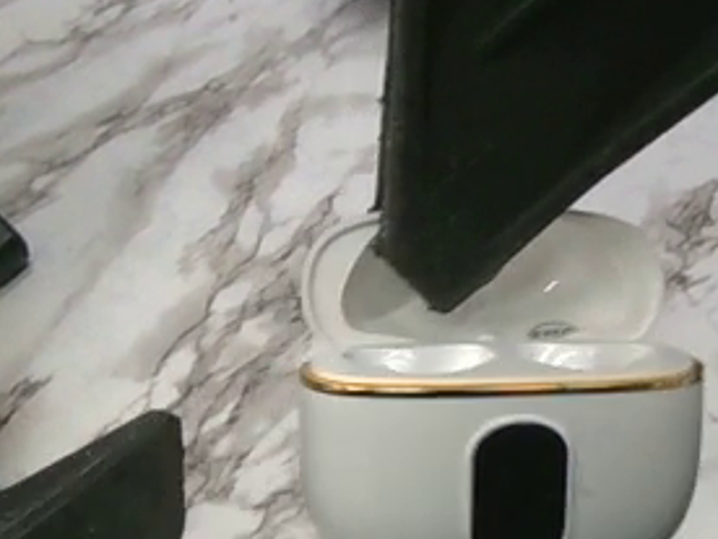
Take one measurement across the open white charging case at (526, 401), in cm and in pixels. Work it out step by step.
Real size ≈ 5.0 cm
Edge pixels: (299, 408), (700, 397)
Apparent size = √((700 − 299)² + (408 − 397)²) = 401 px
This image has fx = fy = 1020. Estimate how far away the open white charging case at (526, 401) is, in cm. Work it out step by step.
Distance from the camera = focal length × real size ÷ apparent size = 1020 × 5.0 ÷ 401 = 12.7 cm
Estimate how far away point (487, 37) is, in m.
0.132
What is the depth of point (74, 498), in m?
0.112
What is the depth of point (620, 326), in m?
0.152
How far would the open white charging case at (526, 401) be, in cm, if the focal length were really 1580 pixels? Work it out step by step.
Distance from the camera = focal length × real size ÷ apparent size = 1580 × 5.0 ÷ 401 = 19.7 cm
